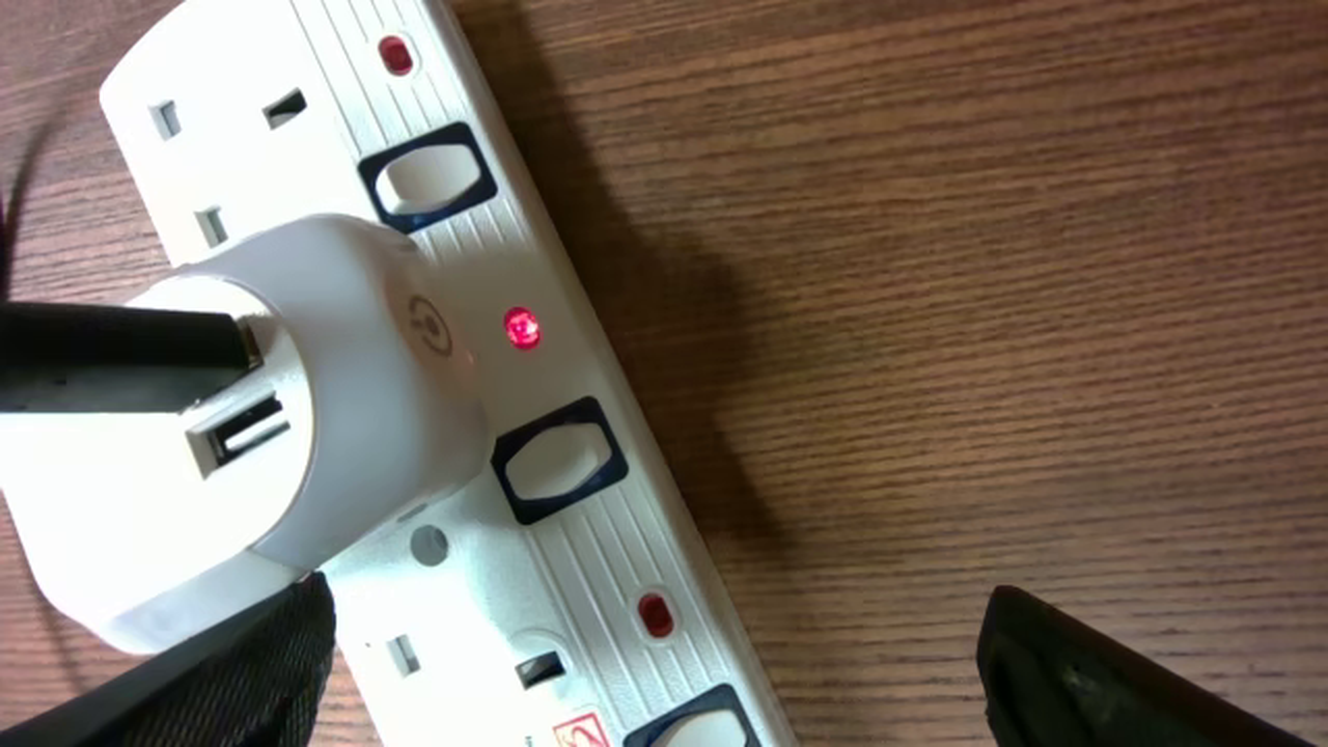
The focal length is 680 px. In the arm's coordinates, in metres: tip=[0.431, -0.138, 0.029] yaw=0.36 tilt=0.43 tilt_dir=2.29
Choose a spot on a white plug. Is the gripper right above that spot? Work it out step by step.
White plug: pixel (181, 509)
Where the gripper would land: (676, 573)
Gap right in the picture ≈ -0.058 m
Gap up in the picture ≈ 0.017 m
Picture right, in the arm's axes = (cos(yaw), sin(yaw)) = (cos(0.36), sin(0.36)) = (0.936, 0.352)
Picture up, in the arm's axes = (-sin(yaw), cos(yaw)) = (-0.352, 0.936)
Move = gap right * picture right + gap up * picture up = -0.058 * (0.936, 0.352) + 0.017 * (-0.352, 0.936) = (-0.060, -0.005) m
New position = tip + move = (0.431, -0.138) + (-0.060, -0.005) = (0.371, -0.143) m
Length of the move = sqrt((-0.060)^2 + (-0.005)^2) = 0.060 m
Lined up (within 0.02 m)? 0.060 >= 0.02, so no
